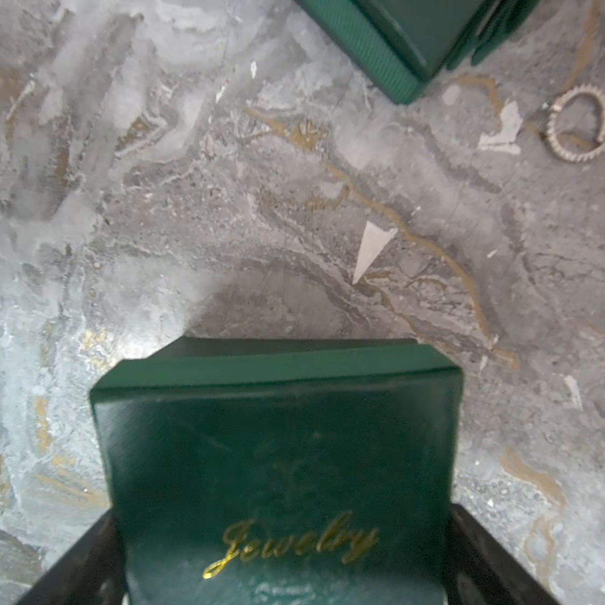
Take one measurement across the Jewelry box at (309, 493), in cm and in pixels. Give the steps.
Physical span ≈ 7.9 cm
Edge pixels: (109, 493), (450, 493)
Span in the image = 450 - 109 = 341 px
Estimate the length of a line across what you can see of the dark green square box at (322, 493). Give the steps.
Physical span ≈ 7.9 cm
Edge pixels: (109, 493), (450, 493)
Span in the image = 450 - 109 = 341 px
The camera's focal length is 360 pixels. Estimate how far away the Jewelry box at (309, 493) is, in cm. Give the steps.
Distance = focal length · physical span / span in the image = 360 · 7.9 / 341 = 8.3 cm
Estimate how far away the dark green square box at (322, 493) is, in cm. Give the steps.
Distance = focal length · physical span / span in the image = 360 · 7.9 / 341 = 8.3 cm
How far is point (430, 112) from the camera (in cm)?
10.8
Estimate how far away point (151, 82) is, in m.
0.11
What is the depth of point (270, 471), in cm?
8.4
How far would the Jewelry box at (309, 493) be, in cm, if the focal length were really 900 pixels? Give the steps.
Distance = focal length · physical span / span in the image = 900 · 7.9 / 341 = 20.9 cm
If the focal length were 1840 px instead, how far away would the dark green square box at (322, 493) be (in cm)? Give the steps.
Distance = focal length · physical span / span in the image = 1840 · 7.9 / 341 = 42.6 cm
